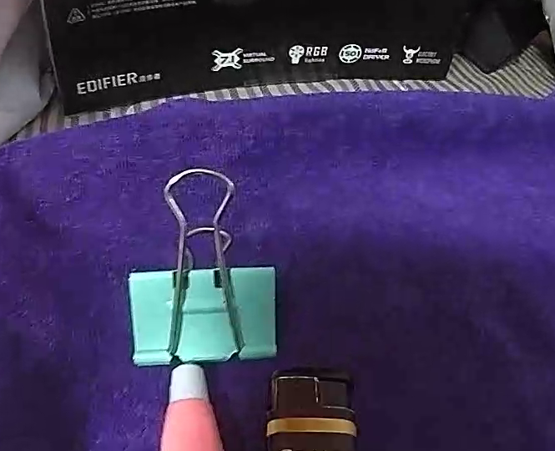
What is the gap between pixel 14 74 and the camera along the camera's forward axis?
20.8cm

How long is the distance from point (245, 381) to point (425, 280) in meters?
0.07

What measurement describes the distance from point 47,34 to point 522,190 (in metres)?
0.22

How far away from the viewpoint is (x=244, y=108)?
6.99 inches

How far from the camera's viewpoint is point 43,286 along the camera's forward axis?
14.2 centimetres

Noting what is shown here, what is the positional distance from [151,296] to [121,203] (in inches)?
1.74

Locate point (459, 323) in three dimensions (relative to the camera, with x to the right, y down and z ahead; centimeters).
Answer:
(6.0, 3.1, 15.9)

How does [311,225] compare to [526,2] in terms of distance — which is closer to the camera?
[311,225]

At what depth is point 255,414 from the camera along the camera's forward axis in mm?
133

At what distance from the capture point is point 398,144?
19.6cm

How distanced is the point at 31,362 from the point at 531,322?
0.526 ft

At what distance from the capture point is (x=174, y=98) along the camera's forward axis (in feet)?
0.81

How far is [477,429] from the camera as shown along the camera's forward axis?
0.13 metres

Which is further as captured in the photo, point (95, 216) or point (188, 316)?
point (95, 216)

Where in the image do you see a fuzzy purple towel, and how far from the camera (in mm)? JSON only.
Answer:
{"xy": [487, 300], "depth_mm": 166}

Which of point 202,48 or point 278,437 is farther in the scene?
point 202,48

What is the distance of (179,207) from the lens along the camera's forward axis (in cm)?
17.5

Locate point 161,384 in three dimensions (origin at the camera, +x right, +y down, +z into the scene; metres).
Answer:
(-0.033, 0.044, 0.137)
